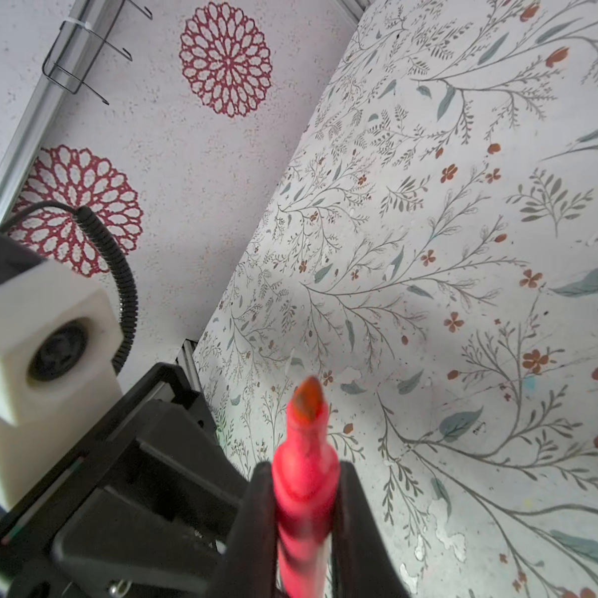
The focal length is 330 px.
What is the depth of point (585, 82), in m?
0.232
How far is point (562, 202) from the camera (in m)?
0.214
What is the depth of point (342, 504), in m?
0.067
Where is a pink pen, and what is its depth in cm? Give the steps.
Pixel: (304, 459)
Opposite edges: (273, 487), (337, 487)
Apparent span = 337 - 273 = 64 px
Physical span ≈ 1.3 cm
Depth = focal length * physical span / apparent span = 330 * 1.3 / 64 = 6.7 cm
